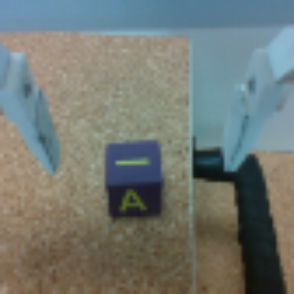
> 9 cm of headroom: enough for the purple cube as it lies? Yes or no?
yes
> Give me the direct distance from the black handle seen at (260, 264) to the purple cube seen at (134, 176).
13.7 cm
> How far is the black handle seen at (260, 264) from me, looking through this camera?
28.7 cm
